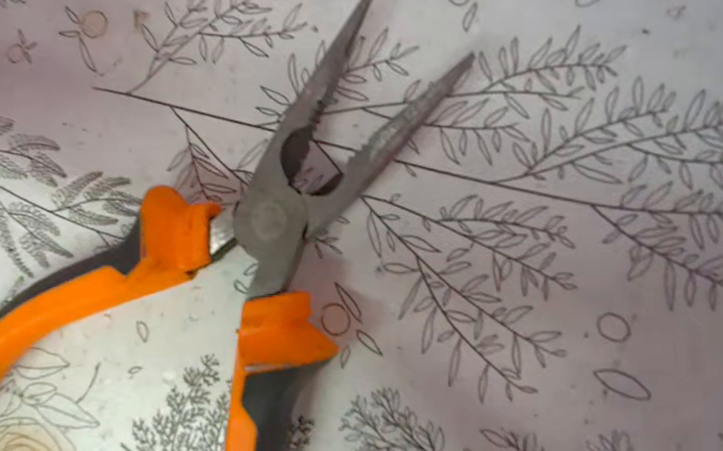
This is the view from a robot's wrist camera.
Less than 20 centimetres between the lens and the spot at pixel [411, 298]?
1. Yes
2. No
1.
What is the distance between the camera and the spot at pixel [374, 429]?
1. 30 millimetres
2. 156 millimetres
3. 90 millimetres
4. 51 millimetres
2.
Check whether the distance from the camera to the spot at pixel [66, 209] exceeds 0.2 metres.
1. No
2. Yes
1.
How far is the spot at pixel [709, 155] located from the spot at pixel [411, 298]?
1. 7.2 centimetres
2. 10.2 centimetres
1.
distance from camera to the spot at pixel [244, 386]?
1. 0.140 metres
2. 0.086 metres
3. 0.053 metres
1.
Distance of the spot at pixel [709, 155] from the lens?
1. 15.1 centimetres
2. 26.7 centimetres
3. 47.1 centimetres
1.
